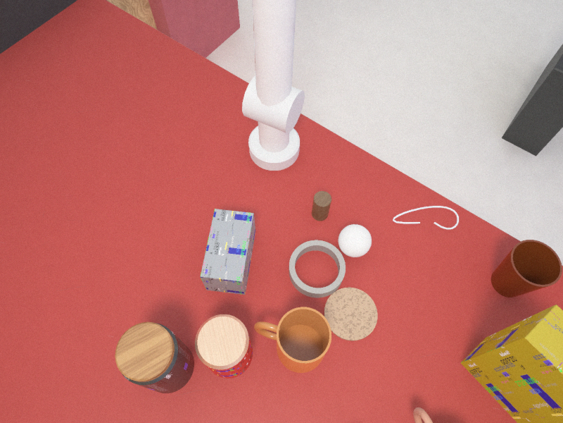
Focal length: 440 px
Prompt: Pick the farther one: the jar at (154,358) or the cylinder at (321,205).
Response: the cylinder

Prompt: Quick sanity check: the spot at pixel (343,290) more than 200 centimetres out from the camera?
Response: no

Prompt: Where along the depth axis is the mug at (299,338), counting from the camera? A rough figure will do.
Response: 70 centimetres

Prompt: What's the camera's distance to the spot at pixel (222,250)? A rough figure will do.
Response: 70 centimetres

Prompt: Is the spot at pixel (407,99) more in the foreground than the spot at pixel (553,234)?
Response: no

Prompt: In this picture, how far from the camera is the spot at pixel (485,347)? A rough figure will do.
Response: 64 centimetres

Prompt: Distance of the spot at pixel (542,278) from the lens? A rough figure will do.
Response: 69 centimetres

